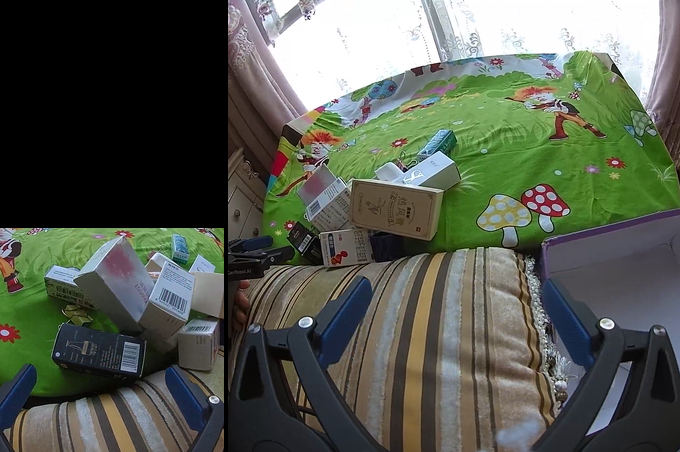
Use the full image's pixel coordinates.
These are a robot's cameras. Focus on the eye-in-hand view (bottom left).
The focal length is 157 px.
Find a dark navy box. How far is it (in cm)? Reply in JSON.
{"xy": [100, 349], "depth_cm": 14.1}
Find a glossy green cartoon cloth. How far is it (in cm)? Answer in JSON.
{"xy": [1, 296], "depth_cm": 20.1}
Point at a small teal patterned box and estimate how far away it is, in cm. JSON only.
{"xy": [180, 248], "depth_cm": 25.1}
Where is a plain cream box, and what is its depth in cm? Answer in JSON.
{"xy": [217, 296], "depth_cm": 14.0}
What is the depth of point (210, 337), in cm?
12.1
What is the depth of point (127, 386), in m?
0.153
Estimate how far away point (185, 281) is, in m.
0.143
